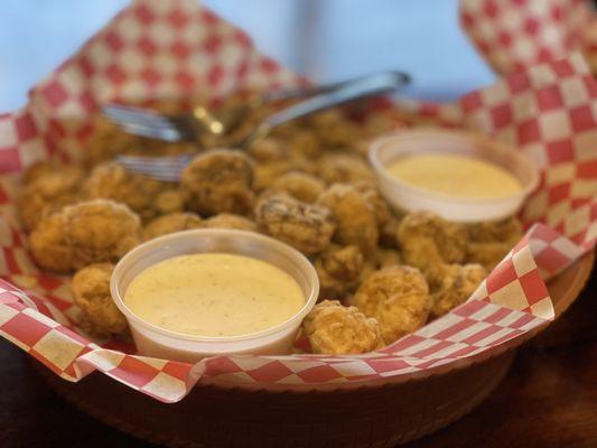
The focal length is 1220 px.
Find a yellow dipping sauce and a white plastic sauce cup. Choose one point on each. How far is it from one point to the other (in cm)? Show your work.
Yellow dipping sauce: pixel (214, 294), depth ≈ 44.9 cm
White plastic sauce cup: pixel (220, 244), depth ≈ 47.5 cm
Offset in the image plane ≈ 1.8 cm
Depth offset = 47.5 - 44.9 = 2.6 cm
Straight-line distance = √(offset in the image plane² + depth offset²) = √(1.8² + 2.6²) = 3.2 cm
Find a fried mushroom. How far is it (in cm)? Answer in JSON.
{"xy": [84, 235], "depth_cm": 46.9}
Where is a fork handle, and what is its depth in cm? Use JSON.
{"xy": [336, 98], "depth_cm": 59.3}
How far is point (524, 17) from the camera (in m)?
0.681
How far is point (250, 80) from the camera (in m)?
0.635
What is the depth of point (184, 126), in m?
0.583
